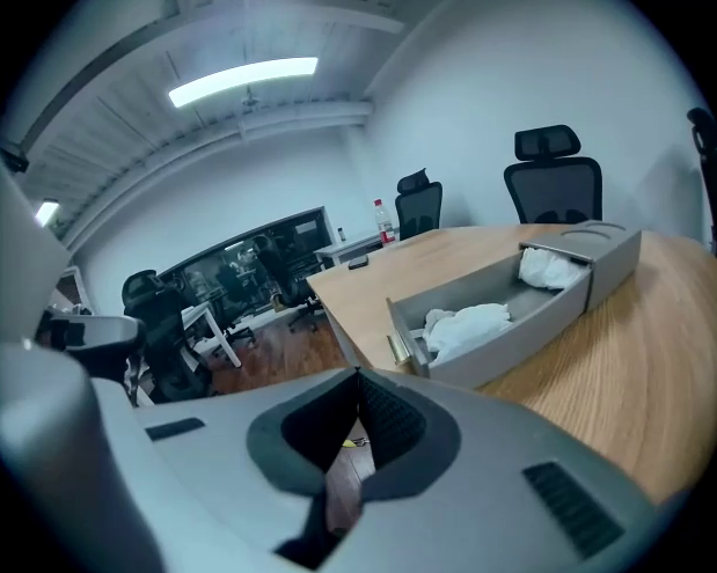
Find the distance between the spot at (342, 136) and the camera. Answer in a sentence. It's 7.5 ft away.
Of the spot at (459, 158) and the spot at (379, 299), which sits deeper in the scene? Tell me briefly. The spot at (459, 158), by depth.
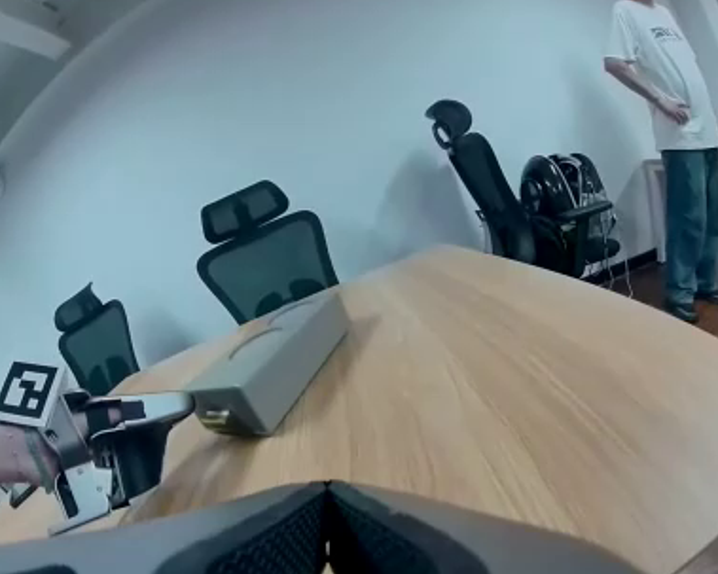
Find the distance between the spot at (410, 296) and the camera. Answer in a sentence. It's 1.7 ft away.
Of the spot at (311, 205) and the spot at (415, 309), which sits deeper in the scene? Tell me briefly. The spot at (311, 205), by depth.
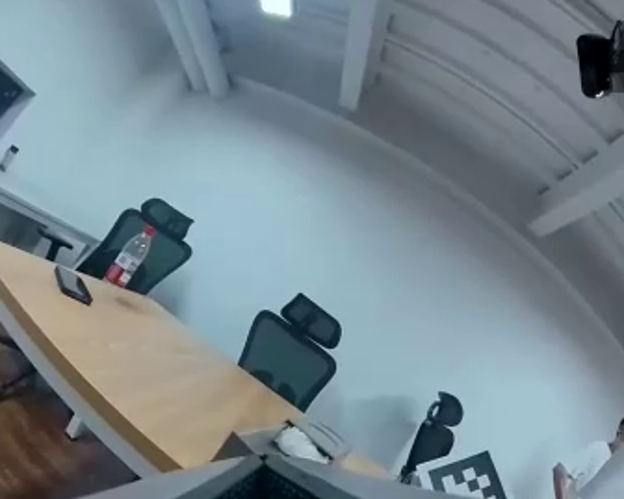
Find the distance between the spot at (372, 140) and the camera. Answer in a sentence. It's 7.5 ft away.
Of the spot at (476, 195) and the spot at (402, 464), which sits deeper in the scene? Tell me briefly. The spot at (476, 195), by depth.
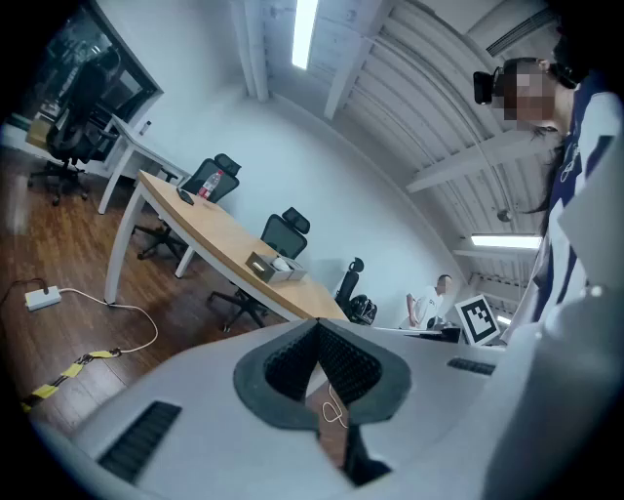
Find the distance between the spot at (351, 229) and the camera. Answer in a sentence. It's 7.0 ft away.
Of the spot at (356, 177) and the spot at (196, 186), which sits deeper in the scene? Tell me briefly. The spot at (356, 177), by depth.
